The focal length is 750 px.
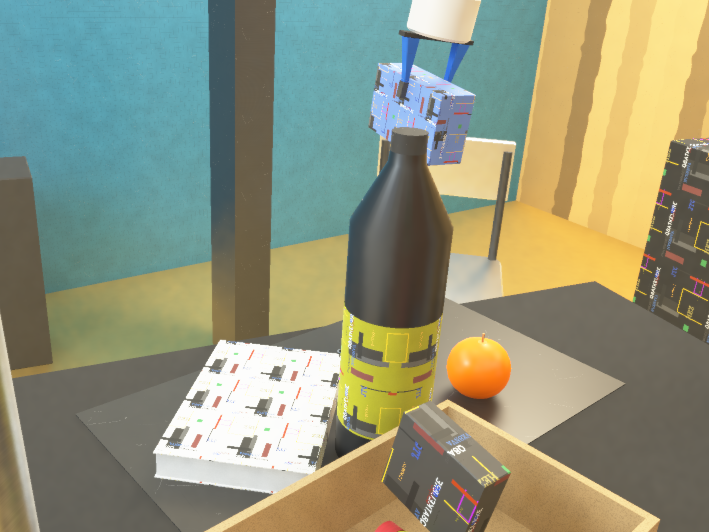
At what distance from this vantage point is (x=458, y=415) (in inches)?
25.99

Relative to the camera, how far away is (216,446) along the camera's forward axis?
0.666 m

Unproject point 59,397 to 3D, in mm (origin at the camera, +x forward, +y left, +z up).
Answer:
(769, 306, -137)

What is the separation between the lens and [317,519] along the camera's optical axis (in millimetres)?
580

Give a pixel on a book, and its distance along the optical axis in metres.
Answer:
(253,419), 0.708 metres

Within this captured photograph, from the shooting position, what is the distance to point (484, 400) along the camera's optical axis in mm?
816

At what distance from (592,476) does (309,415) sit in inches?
10.82

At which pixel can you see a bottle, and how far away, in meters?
(392,295), 0.613 meters

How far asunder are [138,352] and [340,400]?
2119mm

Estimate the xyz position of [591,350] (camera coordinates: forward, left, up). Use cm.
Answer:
(94.1, -29.7, -10.6)

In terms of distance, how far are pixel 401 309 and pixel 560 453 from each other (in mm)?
254

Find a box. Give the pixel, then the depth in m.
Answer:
(444, 477), 0.534 m

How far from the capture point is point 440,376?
856 millimetres

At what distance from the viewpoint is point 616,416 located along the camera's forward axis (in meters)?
0.807

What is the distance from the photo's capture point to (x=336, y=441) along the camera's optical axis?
0.710m

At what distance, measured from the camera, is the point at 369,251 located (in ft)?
1.992
